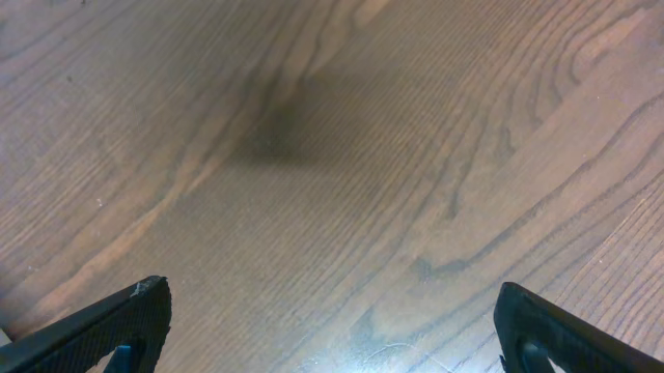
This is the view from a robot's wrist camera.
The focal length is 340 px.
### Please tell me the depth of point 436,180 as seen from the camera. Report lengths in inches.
roughly 11.3 in

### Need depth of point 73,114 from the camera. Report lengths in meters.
roughly 0.326 m

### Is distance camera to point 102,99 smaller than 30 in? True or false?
true

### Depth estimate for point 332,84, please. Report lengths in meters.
roughly 0.310 m

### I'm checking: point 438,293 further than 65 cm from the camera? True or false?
false

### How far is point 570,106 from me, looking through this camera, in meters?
roughly 0.291 m

